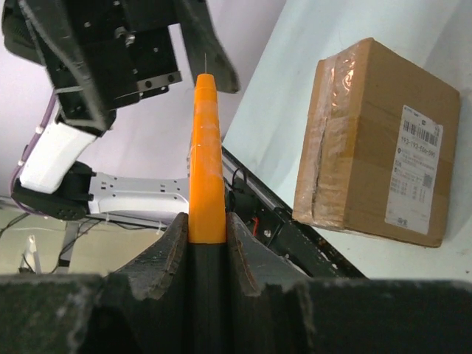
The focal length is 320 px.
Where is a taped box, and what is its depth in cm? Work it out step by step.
Position in the image: (375, 171)
Edges: (366, 234), (396, 54)
Size in pixels = √((396 - 366)² + (234 - 54)²) = 182 px
Physical size ≈ 19.5 cm
Depth = focal length · physical size / size in pixels = 320 · 19.5 / 182 = 34.3 cm
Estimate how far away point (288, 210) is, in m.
0.615
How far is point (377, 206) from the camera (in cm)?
32.1
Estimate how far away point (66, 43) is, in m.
0.203
